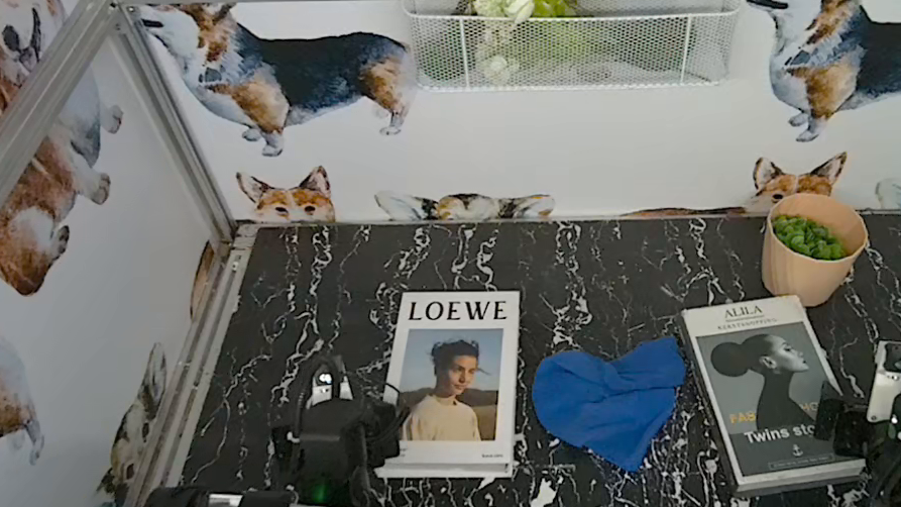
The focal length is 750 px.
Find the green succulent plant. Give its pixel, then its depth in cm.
(808, 236), 106.2 cm
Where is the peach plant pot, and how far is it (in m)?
(812, 243), 1.057 m
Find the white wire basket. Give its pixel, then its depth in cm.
(677, 19), 85.6 cm
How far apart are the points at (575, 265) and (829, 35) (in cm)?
49.0
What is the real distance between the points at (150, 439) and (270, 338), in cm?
20.7
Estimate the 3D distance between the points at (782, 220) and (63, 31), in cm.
94.2
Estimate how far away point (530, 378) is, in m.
1.035
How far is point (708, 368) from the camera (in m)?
1.015
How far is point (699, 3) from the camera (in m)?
0.962
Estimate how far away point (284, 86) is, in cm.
107.9
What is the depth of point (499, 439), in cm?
93.8
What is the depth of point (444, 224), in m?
1.254
